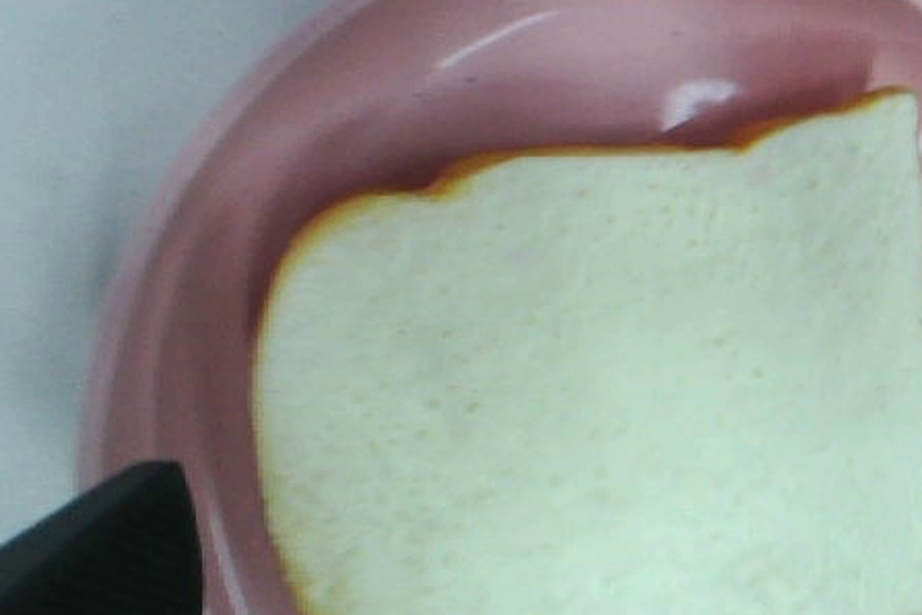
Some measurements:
Prompt: Fingertips to the pink plate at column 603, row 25: how far, in centimeters? Tell me briefly.
Response: Approximately 10.6 centimeters.

